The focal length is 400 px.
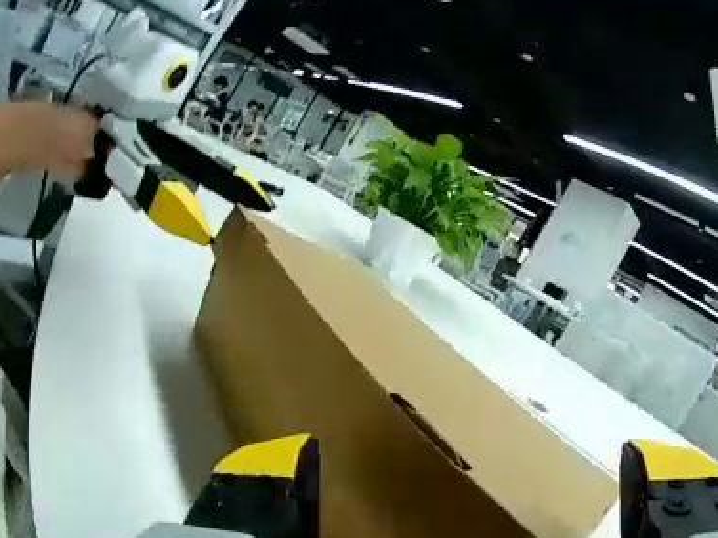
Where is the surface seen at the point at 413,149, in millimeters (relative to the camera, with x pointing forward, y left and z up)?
(835, -111, 257)

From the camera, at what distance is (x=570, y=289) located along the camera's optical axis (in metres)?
4.863

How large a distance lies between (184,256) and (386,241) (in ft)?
1.664

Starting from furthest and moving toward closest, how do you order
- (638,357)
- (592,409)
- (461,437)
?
(638,357), (592,409), (461,437)

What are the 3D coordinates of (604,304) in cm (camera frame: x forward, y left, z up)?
(109.1, -76.4, -11.7)

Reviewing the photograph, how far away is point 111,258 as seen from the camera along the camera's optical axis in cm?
33.2

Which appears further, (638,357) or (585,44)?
(585,44)

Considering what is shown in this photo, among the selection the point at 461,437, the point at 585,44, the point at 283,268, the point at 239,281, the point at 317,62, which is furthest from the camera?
the point at 317,62

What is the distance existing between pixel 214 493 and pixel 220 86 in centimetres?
632.3

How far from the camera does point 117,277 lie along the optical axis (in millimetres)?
312

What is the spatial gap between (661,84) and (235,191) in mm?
3161

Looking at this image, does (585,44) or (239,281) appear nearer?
(239,281)

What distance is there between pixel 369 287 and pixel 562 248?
17.722 feet

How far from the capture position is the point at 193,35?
1.962 metres

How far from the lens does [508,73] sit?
3.556 m

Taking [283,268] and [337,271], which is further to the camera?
[337,271]

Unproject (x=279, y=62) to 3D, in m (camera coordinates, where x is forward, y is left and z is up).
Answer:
(5.410, 1.342, 3.045)

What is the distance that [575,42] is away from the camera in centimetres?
240.2

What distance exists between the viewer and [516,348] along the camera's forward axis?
0.840m

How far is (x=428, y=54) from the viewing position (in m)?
4.159

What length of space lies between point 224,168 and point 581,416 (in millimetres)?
648

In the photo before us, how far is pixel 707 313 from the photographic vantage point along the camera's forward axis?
12.805 ft

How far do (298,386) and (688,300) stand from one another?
5.924 metres
